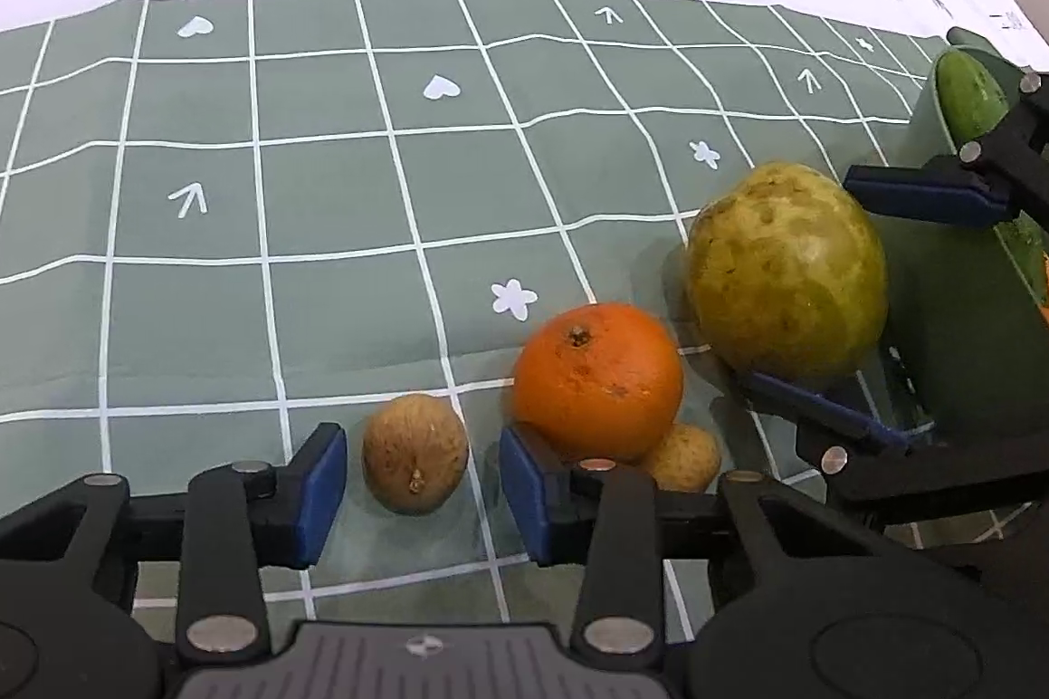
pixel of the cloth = (147, 215)
